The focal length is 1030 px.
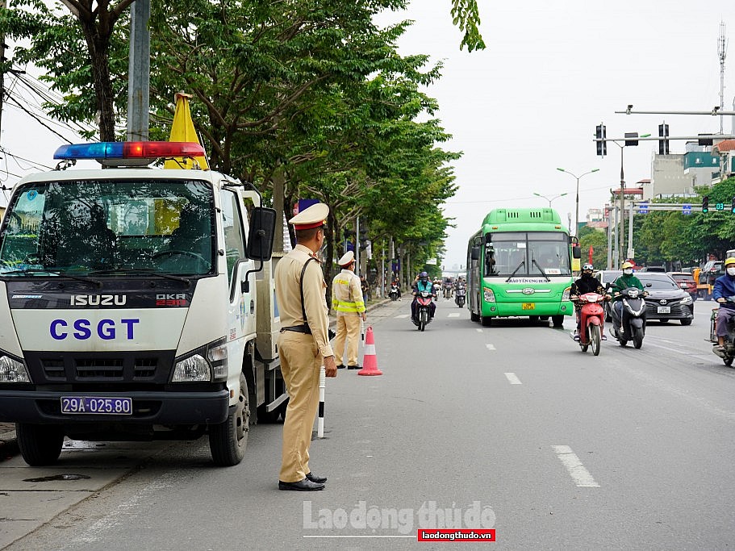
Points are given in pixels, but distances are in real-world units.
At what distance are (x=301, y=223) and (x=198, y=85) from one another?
13.2 m

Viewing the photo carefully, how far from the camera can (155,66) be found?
19434 mm

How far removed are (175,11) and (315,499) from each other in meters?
12.5

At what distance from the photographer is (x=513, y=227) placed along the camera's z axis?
99.3ft

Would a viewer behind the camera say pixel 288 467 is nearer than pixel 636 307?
Yes

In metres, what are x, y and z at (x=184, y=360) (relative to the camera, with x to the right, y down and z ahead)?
(-1.28, 0.59, 7.19)

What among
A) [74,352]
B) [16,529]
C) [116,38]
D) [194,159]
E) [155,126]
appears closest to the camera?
[16,529]

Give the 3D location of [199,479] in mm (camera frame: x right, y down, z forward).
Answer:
(-1209, 1471, 7395)

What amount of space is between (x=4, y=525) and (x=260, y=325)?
352cm

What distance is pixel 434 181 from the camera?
46.0 metres

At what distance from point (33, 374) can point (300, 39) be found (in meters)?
12.1

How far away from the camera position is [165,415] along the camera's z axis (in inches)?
281

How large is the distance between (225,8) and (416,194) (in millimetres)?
26934

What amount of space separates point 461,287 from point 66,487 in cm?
5558

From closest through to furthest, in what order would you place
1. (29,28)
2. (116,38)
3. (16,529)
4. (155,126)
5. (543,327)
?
(16,529) → (29,28) → (116,38) → (155,126) → (543,327)

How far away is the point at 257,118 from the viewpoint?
22767mm

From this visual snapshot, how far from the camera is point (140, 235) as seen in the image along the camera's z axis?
7582 mm

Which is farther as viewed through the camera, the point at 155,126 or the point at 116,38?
the point at 155,126

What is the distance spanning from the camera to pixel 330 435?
9.42 m

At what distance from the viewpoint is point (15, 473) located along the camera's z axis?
7705 millimetres

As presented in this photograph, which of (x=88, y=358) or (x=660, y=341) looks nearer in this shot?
(x=88, y=358)

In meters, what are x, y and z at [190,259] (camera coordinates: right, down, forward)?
(-1.29, -0.12, 7.49)

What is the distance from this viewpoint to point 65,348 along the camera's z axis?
23.5 feet
